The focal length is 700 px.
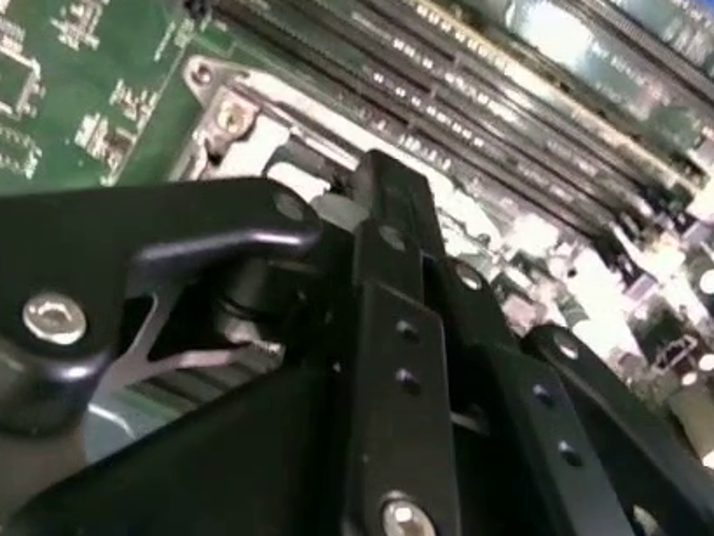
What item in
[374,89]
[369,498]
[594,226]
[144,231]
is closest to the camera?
[369,498]

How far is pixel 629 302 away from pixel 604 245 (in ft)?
0.097

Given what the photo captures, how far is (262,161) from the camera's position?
185 mm

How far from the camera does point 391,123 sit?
18.6 cm

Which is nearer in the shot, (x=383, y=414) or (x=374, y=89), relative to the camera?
(x=383, y=414)

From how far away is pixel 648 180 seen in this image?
0.196 m

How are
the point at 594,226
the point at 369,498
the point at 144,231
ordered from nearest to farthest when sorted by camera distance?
the point at 369,498, the point at 144,231, the point at 594,226

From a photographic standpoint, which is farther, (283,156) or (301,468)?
(283,156)

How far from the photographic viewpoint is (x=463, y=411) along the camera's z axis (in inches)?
3.84

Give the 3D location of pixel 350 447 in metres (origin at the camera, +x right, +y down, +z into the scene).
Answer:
(-0.001, 0.018, 0.070)

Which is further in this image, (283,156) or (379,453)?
(283,156)

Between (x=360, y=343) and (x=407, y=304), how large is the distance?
16 mm

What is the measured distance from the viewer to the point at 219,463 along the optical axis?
0.069 metres

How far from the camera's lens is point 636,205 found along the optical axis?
201mm

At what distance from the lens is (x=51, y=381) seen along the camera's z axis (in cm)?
6.7

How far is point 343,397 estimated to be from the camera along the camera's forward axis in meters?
0.080

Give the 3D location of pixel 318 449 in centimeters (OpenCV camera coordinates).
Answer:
(-0.4, 2.0, 7.7)

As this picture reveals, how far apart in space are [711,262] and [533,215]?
0.186ft

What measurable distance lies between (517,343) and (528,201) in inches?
3.73

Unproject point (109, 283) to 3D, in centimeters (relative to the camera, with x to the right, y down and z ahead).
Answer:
(-2.9, 0.2, 7.9)

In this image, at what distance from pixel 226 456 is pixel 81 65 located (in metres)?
0.142

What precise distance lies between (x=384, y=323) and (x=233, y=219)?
28mm

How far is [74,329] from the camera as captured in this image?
2.80 inches
